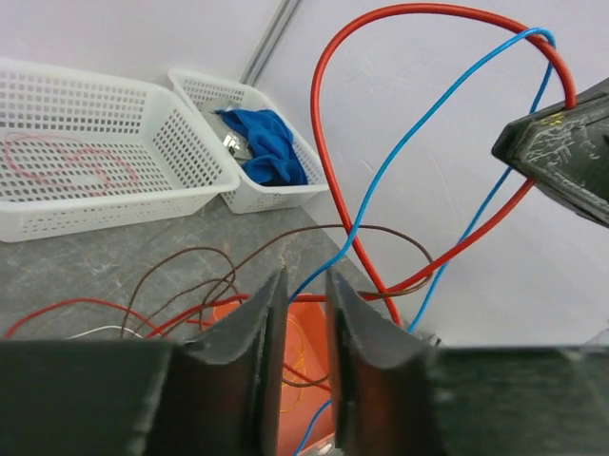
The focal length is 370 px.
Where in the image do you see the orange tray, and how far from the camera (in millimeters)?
(306, 328), 597 millimeters

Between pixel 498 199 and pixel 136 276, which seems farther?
pixel 498 199

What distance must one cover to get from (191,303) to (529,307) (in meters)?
0.612

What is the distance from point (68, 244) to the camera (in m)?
0.477

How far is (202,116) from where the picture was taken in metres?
0.674

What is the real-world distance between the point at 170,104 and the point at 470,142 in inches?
21.71

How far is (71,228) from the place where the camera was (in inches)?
18.50

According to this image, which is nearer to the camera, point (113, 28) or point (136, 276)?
point (136, 276)

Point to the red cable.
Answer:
(317,132)

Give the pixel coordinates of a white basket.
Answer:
[271, 199]

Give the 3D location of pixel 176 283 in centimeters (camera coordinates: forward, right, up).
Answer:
(53.1, -19.0, -7.7)

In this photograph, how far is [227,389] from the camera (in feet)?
0.159

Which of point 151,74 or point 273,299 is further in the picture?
point 151,74

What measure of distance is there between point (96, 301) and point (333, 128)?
58.5cm

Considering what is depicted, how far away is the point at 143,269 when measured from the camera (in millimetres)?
516

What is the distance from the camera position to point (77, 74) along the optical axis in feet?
1.808

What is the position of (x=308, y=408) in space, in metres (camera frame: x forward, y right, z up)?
(0.515, -0.001, -0.248)

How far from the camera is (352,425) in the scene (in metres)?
0.065

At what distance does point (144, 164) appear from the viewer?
2.134 ft

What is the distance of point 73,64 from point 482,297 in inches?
33.31
